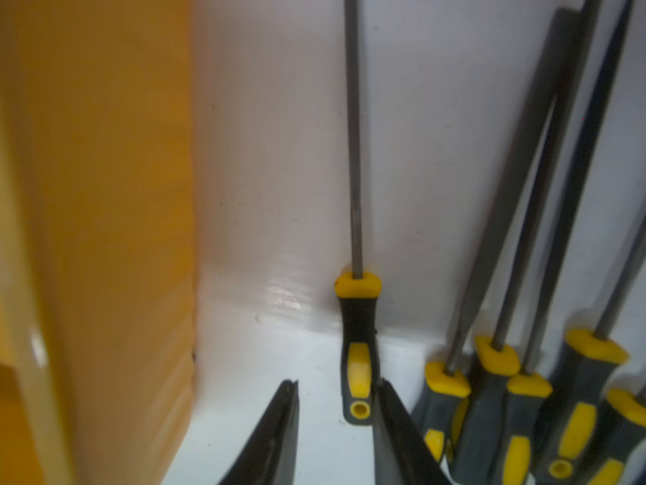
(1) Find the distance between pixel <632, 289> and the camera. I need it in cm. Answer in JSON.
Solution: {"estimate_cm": 9.4}
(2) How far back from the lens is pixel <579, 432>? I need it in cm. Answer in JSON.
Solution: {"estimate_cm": 9.9}
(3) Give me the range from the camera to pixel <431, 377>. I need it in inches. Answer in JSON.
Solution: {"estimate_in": 4.2}
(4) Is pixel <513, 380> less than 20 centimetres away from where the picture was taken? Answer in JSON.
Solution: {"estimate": true}
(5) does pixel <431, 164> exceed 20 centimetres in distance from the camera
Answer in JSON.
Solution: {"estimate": false}
